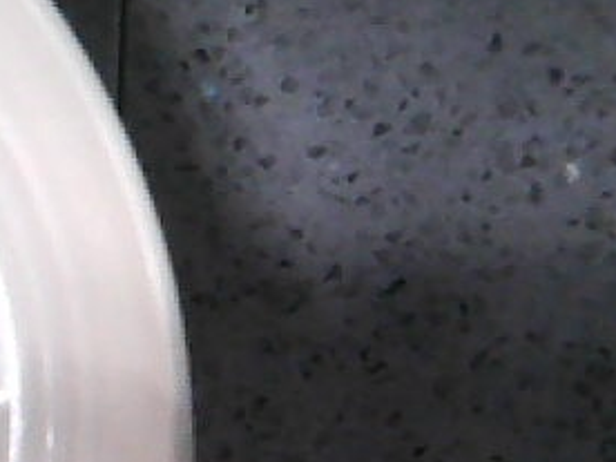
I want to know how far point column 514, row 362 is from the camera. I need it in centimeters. 16.9
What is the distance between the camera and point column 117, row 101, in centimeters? 16.9
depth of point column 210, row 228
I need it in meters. 0.169
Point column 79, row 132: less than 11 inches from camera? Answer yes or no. yes
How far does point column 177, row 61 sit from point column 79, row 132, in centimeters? 2.7
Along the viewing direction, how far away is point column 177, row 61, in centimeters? 16.8
